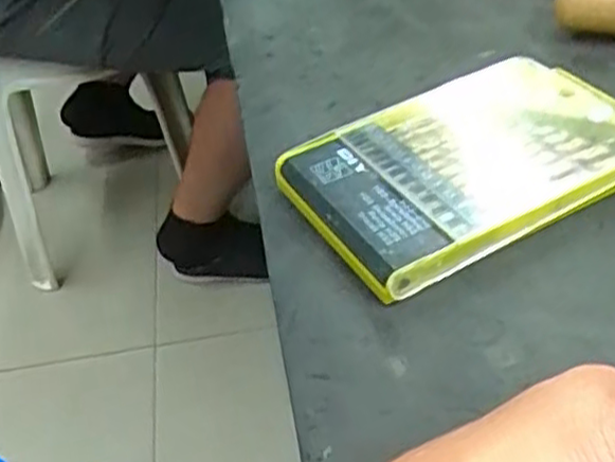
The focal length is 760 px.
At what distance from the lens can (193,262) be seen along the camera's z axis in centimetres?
125.3

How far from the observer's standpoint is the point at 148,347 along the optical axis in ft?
3.921

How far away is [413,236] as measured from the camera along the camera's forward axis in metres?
0.233

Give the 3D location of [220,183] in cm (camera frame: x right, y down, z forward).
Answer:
(-13.2, -7.1, 115.8)

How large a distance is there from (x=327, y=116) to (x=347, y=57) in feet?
0.126

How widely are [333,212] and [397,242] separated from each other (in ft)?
0.086

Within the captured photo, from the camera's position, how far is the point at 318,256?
245mm

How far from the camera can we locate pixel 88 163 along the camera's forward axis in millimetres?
1497

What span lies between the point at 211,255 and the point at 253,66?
91.7 centimetres

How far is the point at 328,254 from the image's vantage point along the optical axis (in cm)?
24.3

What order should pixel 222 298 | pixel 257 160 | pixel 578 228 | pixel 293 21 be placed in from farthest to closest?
pixel 222 298 > pixel 293 21 > pixel 257 160 > pixel 578 228

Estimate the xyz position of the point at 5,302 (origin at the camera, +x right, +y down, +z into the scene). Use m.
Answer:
(-0.514, 0.122, 1.310)

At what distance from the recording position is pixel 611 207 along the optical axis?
25.1 cm

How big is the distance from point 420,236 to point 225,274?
1033 mm

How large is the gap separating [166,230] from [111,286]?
16.2 centimetres

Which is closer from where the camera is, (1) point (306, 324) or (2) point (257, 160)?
(1) point (306, 324)

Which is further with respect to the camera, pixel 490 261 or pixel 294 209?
pixel 294 209

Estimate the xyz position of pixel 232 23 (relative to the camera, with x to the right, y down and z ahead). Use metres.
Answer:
(-0.036, -0.100, 0.369)

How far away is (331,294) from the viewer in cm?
23.4

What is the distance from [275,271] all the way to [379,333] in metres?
0.048

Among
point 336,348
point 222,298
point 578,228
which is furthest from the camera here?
point 222,298

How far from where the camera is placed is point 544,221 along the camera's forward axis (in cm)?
24.1

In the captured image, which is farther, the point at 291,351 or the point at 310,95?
the point at 310,95
